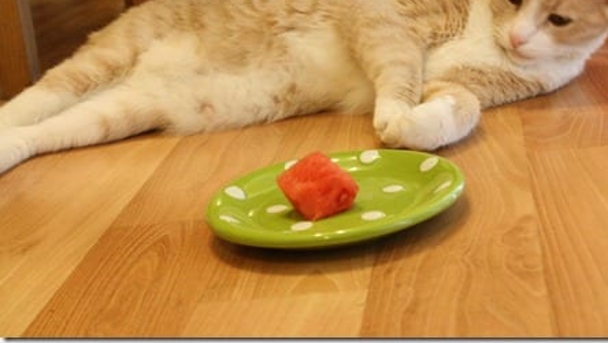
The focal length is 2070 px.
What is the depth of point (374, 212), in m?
1.26
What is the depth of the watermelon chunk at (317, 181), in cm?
125.2
